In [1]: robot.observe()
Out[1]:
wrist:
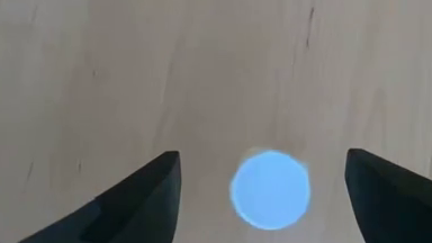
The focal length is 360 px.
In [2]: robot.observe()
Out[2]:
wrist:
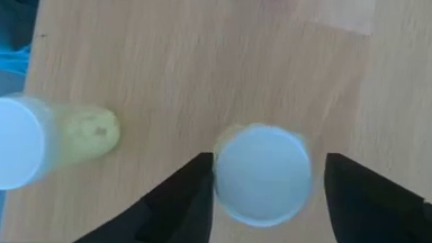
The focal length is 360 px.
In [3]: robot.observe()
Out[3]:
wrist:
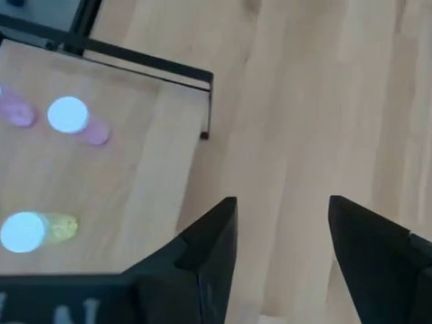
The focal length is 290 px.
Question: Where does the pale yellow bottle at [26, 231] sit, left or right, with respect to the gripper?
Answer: Left.

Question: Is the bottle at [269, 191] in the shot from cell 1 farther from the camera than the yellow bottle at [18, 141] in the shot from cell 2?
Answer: Yes.

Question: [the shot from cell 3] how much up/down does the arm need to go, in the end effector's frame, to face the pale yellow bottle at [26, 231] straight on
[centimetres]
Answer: 5.8 centimetres down.

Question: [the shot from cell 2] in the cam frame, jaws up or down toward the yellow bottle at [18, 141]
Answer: Up.

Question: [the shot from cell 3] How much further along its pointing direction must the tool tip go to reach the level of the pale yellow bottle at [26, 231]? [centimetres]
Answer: About 6.7 centimetres.

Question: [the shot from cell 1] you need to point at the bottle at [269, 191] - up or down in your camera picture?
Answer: Down.

